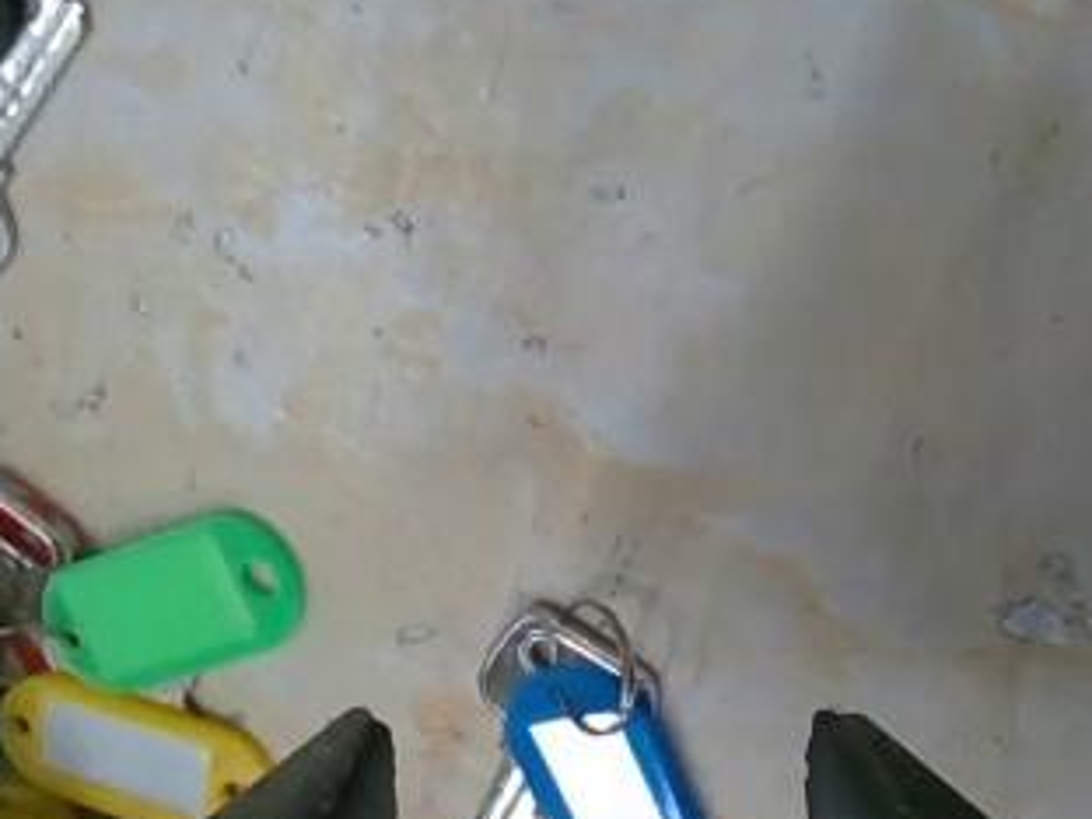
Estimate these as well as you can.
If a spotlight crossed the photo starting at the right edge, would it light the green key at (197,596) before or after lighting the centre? after
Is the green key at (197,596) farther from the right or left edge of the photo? right
